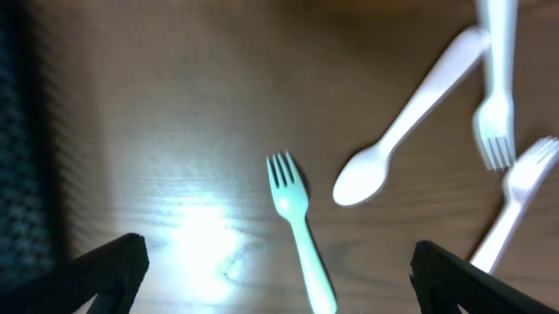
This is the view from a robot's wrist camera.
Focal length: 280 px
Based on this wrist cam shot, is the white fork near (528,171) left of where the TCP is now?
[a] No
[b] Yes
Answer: a
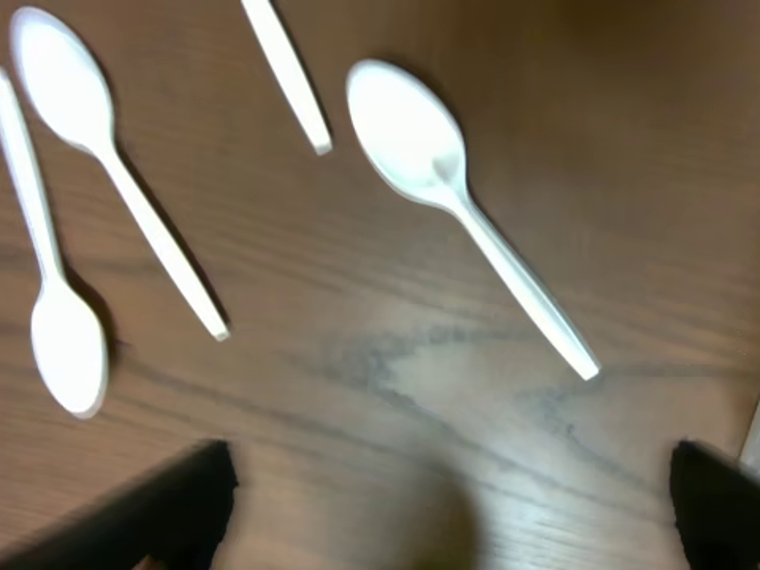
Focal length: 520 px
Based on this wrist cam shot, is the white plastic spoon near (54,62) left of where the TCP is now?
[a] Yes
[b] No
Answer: a
